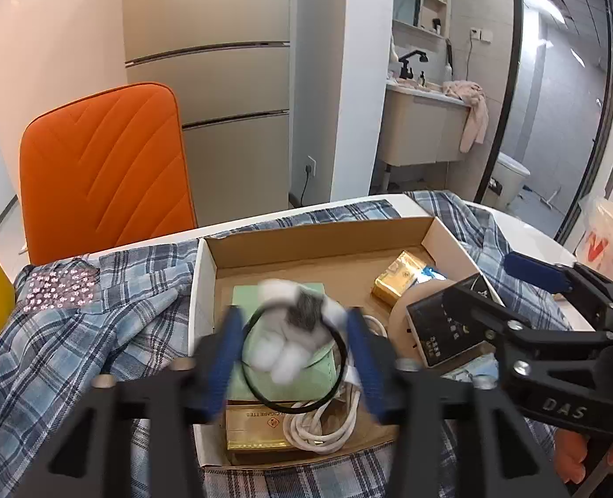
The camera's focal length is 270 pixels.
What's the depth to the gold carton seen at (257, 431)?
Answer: 5.0 in
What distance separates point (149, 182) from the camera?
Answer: 12.1 in
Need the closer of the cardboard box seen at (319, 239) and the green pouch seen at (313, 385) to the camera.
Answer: The green pouch
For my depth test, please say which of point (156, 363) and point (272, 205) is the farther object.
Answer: Point (272, 205)
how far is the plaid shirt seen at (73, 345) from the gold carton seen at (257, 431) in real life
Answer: 6.7 in
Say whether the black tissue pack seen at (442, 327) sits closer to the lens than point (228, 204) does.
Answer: Yes
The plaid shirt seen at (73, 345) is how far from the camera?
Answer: 6.0 in
